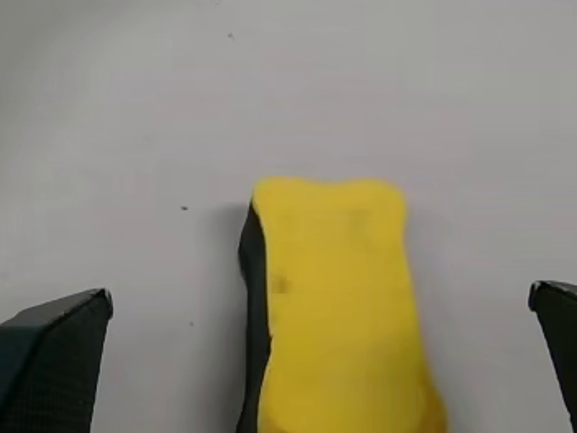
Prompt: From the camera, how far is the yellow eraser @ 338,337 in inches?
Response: about 4.6 in

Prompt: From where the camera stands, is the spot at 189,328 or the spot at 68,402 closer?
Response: the spot at 68,402

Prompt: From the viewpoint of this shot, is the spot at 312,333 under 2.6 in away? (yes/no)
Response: no

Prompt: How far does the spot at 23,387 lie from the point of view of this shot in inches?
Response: about 2.6 in

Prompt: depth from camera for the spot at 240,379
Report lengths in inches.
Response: about 5.0 in

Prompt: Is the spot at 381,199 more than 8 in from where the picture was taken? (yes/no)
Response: no

